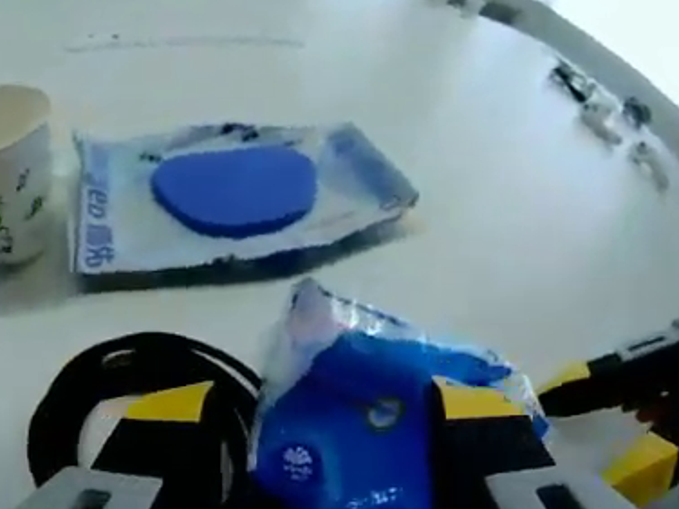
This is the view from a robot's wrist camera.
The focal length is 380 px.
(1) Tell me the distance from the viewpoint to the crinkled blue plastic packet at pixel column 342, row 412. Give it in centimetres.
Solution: 13.0 centimetres
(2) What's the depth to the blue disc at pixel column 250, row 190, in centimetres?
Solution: 23.6 centimetres
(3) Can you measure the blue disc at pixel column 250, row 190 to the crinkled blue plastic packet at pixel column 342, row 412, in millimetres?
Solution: 148 millimetres
